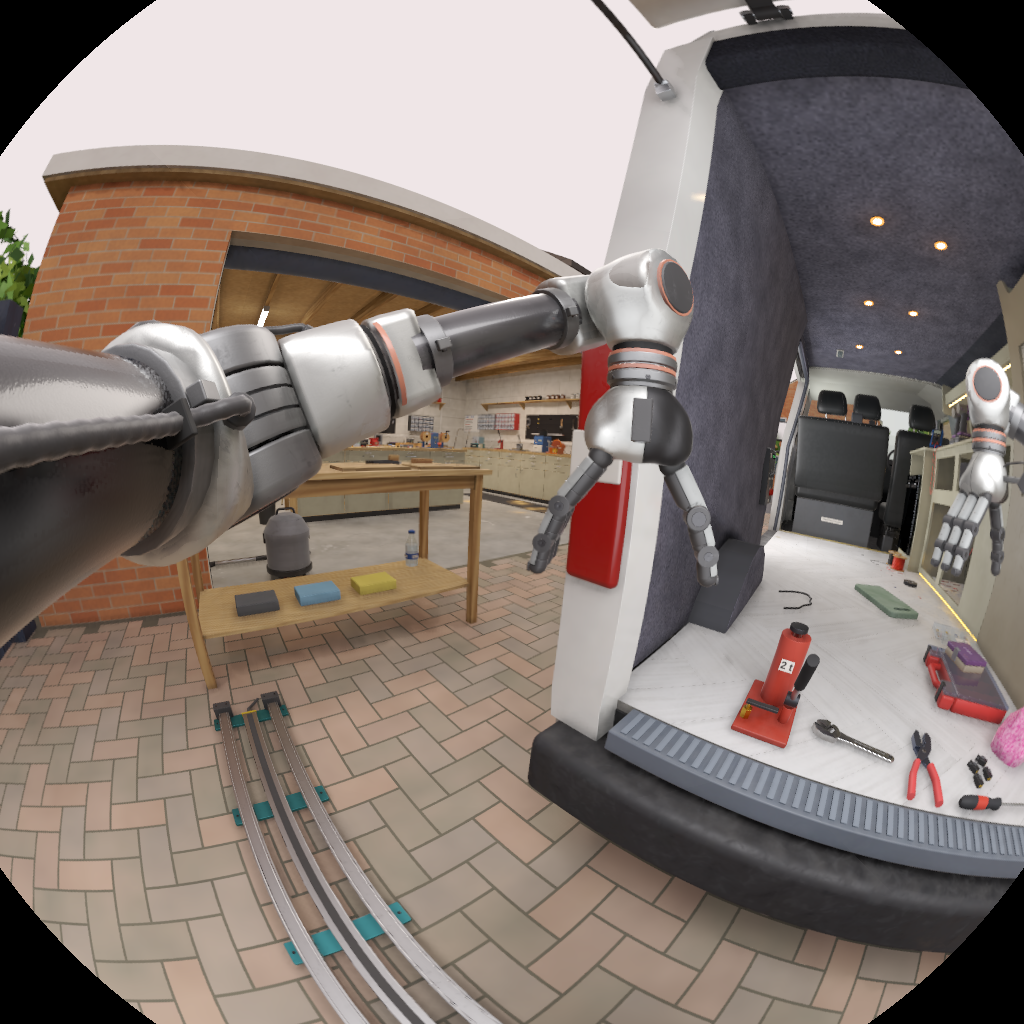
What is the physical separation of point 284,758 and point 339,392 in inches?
49.26

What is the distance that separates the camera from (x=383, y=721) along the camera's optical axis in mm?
1148

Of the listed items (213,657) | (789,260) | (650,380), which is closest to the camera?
(650,380)

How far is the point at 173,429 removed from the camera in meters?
0.070

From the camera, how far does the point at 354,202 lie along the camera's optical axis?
1724 mm

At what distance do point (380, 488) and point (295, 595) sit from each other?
674 millimetres

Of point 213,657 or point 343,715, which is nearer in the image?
point 343,715

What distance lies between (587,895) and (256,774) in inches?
38.75

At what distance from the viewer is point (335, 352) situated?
185mm

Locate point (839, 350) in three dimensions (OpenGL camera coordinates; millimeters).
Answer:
(2199, 1084, -1675)

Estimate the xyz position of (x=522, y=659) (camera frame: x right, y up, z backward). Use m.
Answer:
(0.049, -0.690, -1.667)

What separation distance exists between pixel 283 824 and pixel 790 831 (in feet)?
3.636

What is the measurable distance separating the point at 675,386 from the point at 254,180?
268.2 centimetres

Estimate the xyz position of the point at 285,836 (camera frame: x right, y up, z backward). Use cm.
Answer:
(-57.2, -81.9, -56.9)

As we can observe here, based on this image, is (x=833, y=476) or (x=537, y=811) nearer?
(x=537, y=811)

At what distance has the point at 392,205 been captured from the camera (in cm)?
185.8

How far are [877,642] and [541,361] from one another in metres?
6.668

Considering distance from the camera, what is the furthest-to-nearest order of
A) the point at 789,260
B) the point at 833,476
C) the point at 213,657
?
the point at 833,476
the point at 213,657
the point at 789,260

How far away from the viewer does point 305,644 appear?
1.557 meters

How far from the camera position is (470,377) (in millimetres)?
8109

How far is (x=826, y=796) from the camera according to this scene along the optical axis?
1.039 ft

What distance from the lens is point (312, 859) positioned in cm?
53.0

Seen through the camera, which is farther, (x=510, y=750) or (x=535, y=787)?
(x=510, y=750)
